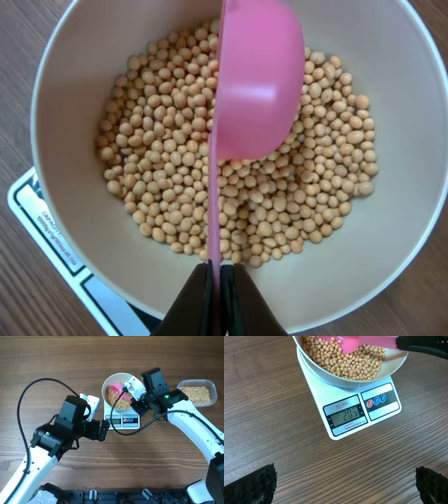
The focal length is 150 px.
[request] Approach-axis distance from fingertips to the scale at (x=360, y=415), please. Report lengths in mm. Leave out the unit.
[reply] 176
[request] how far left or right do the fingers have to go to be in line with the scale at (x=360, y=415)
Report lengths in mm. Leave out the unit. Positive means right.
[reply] 20
